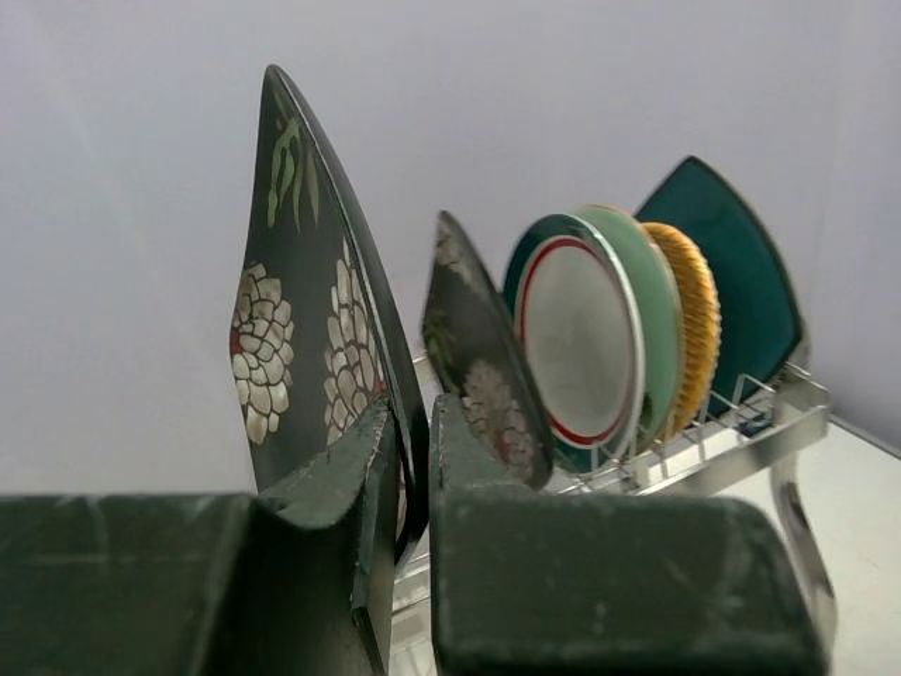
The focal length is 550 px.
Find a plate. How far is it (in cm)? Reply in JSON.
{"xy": [568, 289], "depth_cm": 41.2}
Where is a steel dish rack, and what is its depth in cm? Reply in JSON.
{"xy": [762, 435], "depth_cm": 35.8}
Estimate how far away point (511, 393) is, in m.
0.340
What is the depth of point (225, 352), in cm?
55.1
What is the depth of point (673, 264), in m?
0.385
